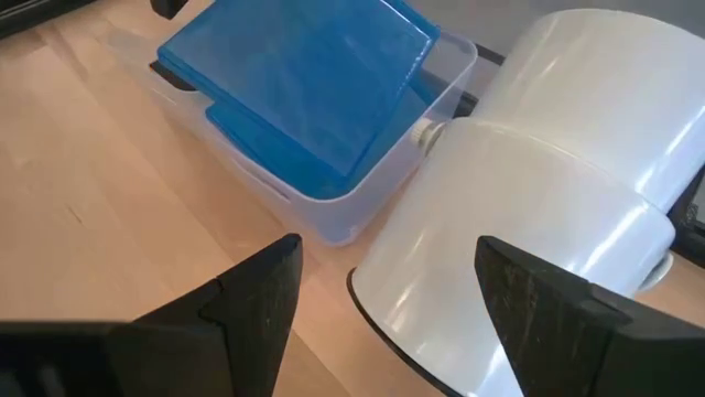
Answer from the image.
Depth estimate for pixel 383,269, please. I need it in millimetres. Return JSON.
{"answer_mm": 146}
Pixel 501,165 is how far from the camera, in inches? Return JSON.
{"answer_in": 5.0}
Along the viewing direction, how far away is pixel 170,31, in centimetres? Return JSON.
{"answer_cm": 45.4}
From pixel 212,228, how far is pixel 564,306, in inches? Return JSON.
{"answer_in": 10.8}
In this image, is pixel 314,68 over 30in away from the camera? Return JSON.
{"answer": false}
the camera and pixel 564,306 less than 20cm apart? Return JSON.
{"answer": true}
